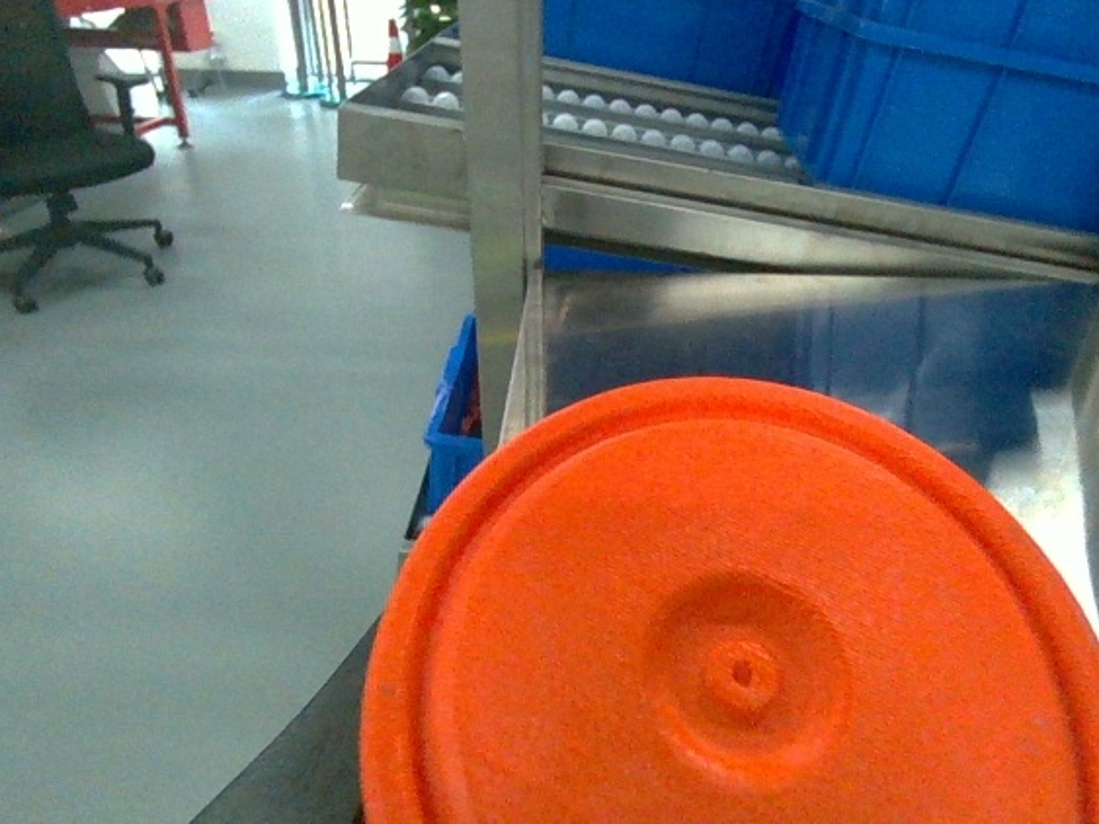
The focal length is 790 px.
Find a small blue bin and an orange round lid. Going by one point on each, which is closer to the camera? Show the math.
Small blue bin: at (453, 452), depth ~ 96.5 cm
Orange round lid: at (715, 600), depth ~ 7.1 cm
Compare the depths: 7.1 < 96.5
Closer to the camera: orange round lid
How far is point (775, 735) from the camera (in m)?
0.067
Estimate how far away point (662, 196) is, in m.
0.735
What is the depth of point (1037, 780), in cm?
6.2
